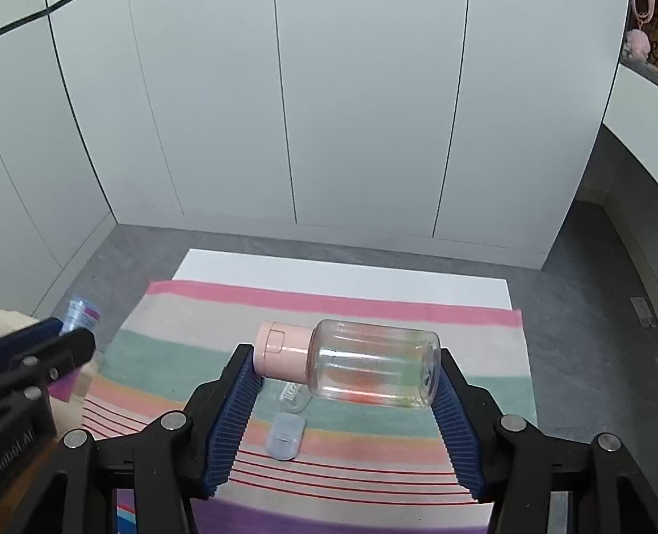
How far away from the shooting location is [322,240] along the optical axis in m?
1.238

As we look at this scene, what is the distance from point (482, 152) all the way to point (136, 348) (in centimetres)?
93.2

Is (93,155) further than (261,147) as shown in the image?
Yes

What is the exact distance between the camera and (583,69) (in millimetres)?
608

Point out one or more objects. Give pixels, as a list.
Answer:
- clear bottle [372, 371]

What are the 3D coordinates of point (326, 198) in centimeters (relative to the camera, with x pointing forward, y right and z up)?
(110.6, -0.9, 21.7)

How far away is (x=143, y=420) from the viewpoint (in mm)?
373

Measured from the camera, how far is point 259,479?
0.330m

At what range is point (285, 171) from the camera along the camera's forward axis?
1060mm

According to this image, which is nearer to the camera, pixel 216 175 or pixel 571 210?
pixel 216 175

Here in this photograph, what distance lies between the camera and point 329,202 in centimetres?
111.5

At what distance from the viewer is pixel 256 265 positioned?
557mm

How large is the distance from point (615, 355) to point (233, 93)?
1455mm

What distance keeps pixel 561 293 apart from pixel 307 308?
3.325ft

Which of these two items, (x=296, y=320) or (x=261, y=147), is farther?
(x=261, y=147)

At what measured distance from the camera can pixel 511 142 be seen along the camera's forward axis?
0.826 metres

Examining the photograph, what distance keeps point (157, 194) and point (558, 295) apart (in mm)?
1537

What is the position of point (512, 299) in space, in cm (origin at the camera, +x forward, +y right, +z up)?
(104.0, 60.5, -10.9)
